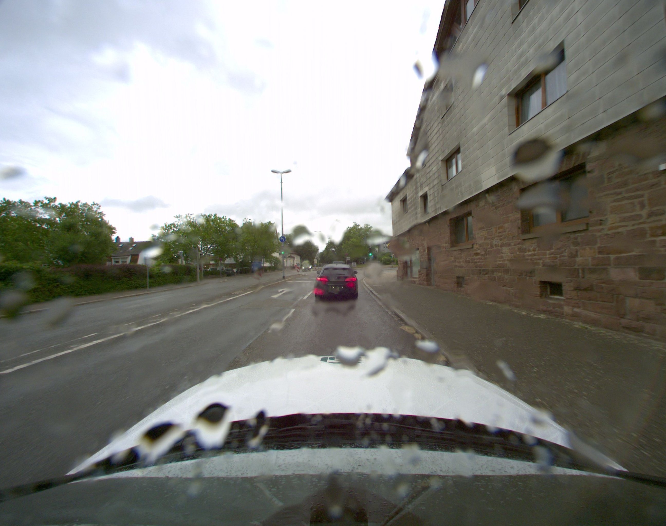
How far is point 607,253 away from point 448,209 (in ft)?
20.5

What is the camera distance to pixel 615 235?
446 cm

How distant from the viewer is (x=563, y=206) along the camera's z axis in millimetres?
5688

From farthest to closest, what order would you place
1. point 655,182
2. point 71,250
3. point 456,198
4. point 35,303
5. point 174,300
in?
point 71,250 > point 35,303 > point 174,300 > point 456,198 > point 655,182

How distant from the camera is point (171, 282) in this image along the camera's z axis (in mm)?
22393

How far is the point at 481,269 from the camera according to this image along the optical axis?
822cm

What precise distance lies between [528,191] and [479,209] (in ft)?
5.97

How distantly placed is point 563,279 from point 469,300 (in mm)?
3016

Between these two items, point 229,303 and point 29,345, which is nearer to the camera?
point 29,345

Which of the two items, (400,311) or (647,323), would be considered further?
(400,311)

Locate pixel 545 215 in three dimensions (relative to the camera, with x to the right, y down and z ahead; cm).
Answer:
(506, -111, 607)

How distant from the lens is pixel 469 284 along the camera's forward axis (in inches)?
357

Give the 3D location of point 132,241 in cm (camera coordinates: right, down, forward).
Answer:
(-4766, -451, 5777)

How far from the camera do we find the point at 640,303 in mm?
4080

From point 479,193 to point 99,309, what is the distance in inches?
587

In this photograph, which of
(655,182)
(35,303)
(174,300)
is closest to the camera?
(655,182)

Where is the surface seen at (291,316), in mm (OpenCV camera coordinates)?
(-1342, 1585, 7289)

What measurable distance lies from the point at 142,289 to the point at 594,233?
24.0 metres

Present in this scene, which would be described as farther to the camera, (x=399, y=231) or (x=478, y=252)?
(x=399, y=231)

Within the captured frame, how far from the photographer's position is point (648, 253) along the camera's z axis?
4.00m

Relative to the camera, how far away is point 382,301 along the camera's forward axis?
988 centimetres

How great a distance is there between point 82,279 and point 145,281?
4.78 m

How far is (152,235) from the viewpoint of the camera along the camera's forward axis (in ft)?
145
